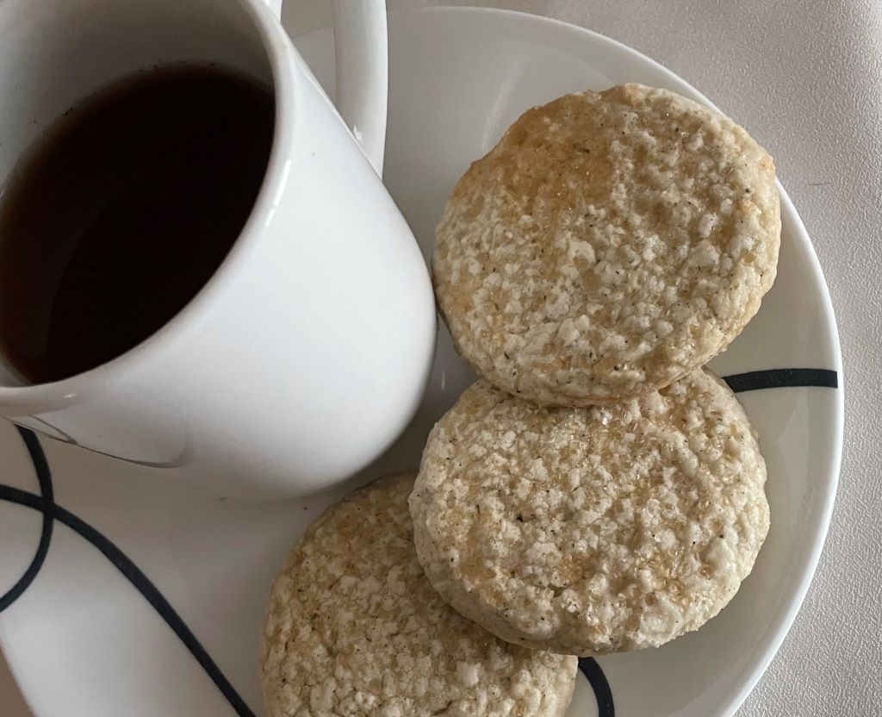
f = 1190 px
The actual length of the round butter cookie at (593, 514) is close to 6.7 centimetres.
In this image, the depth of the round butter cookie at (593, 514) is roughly 22.6 centimetres.
